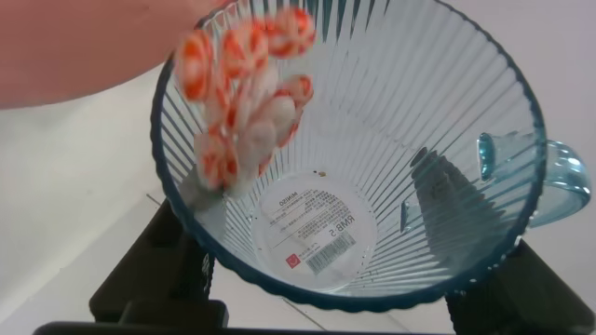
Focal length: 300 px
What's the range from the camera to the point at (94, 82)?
85 mm
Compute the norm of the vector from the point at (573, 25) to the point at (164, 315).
562 mm
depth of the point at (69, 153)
260 mm
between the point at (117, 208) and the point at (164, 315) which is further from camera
The point at (117, 208)
